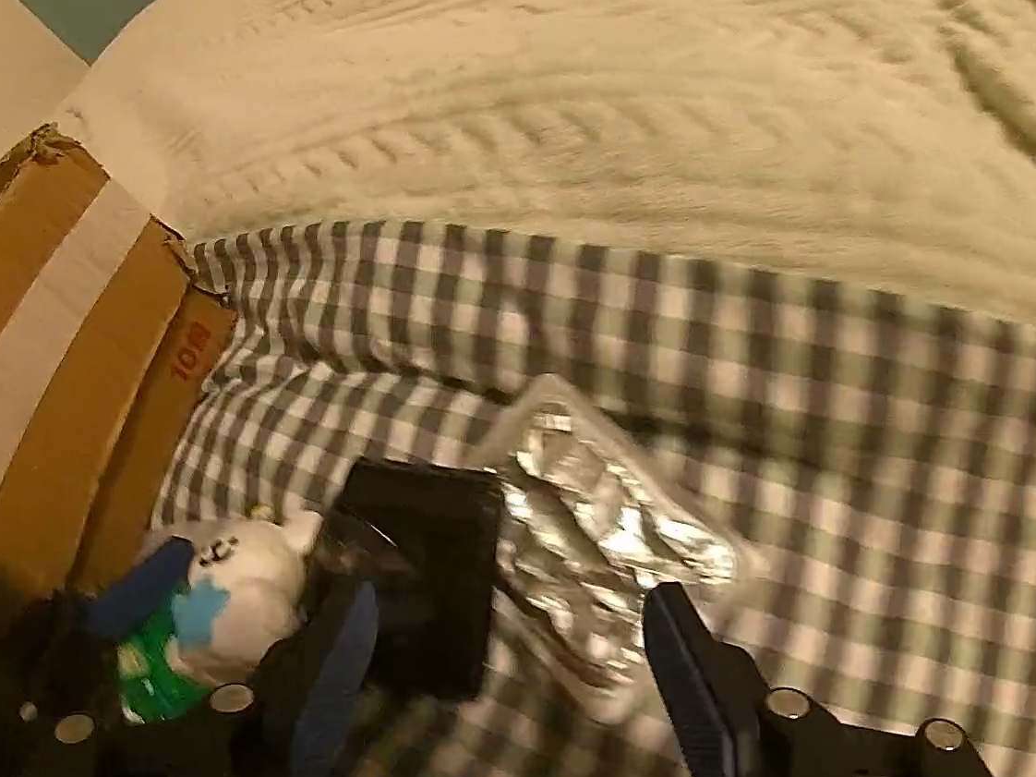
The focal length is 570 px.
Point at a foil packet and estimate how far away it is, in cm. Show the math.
Pixel: (596, 528)
Edge pixels: (512, 628), (656, 470)
Span in pixels = √((656 - 512)² + (628 - 470)²) = 214 px
Physical span ≈ 6.5 cm
Depth = focal length · physical span / span in pixels = 570 · 6.5 / 214 = 17.3 cm
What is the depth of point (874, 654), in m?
0.129
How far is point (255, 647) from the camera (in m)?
0.164
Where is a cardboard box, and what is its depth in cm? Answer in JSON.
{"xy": [52, 345], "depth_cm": 16.7}
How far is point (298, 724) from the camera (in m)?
0.069
